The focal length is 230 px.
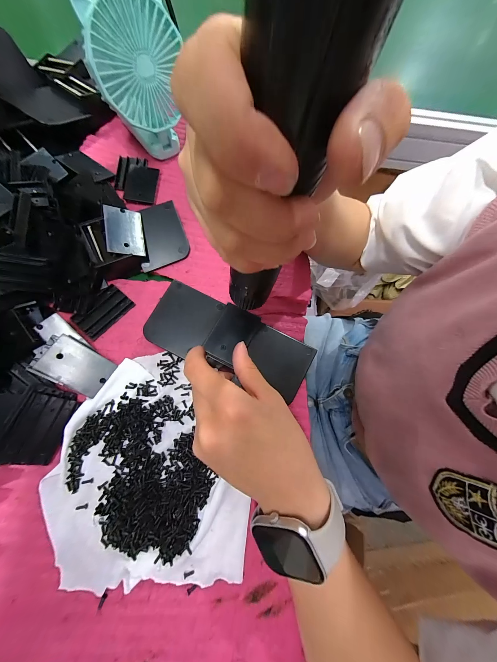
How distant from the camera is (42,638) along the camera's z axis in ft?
0.542

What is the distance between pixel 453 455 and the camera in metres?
0.180

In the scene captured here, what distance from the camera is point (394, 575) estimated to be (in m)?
0.748

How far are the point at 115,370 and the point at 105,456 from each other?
0.075 m

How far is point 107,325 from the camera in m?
0.242

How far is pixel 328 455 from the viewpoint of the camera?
0.429 metres

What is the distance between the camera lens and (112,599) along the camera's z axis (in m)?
0.178

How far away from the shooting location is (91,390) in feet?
0.708

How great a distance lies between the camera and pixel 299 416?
234 mm

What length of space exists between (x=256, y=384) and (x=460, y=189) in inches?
9.43

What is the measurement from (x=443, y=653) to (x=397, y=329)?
0.264m

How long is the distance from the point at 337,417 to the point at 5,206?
19.10 inches

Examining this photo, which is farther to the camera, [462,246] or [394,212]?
[394,212]

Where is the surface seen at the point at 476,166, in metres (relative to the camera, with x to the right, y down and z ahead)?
(0.182, -0.132, 0.186)

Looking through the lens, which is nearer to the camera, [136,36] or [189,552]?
[189,552]

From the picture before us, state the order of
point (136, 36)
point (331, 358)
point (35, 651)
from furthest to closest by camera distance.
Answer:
point (331, 358), point (136, 36), point (35, 651)

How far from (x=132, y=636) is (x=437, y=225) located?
415 mm

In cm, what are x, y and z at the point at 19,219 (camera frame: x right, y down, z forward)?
(-21.0, -10.2, 21.3)

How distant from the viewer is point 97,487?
19.5 cm

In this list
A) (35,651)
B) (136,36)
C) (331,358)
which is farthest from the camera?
(331,358)

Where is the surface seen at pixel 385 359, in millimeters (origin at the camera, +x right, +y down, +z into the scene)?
(161, 33, 275)

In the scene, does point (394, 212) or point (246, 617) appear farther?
point (394, 212)

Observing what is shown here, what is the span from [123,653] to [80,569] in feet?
0.206
